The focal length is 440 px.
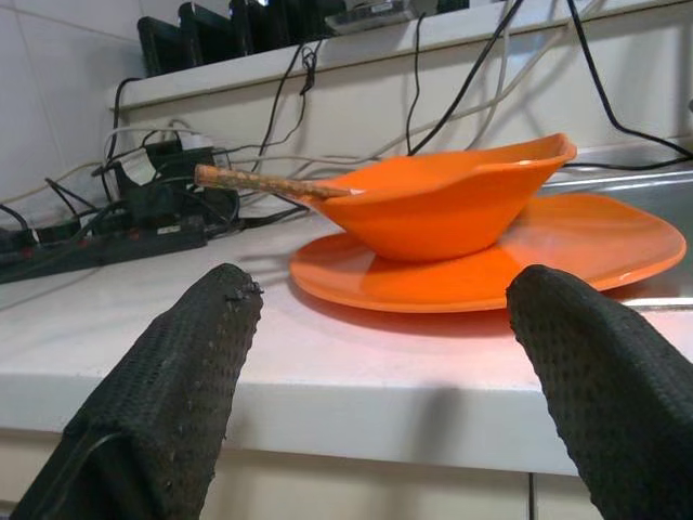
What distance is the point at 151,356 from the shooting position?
0.067 m

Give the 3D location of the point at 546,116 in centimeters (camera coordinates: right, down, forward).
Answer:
(28.1, -20.8, 62.6)

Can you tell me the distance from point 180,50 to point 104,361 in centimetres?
72.9

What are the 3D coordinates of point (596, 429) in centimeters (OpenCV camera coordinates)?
(4.0, 2.8, 7.2)

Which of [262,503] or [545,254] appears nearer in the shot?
[262,503]

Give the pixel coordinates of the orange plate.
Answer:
(487,277)

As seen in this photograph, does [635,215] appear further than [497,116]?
No

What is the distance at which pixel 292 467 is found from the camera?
8.21 inches

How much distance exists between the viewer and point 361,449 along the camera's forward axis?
0.604 ft

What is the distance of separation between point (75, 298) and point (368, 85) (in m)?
0.502

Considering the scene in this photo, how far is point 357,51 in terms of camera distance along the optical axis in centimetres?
64.1

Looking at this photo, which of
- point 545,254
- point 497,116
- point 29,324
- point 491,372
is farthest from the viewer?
point 497,116

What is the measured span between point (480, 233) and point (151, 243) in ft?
1.231

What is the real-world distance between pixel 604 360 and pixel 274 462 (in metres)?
0.181

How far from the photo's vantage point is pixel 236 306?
9.0cm

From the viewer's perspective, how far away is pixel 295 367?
0.646ft

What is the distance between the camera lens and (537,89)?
618mm

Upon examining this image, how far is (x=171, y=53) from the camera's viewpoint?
803 mm
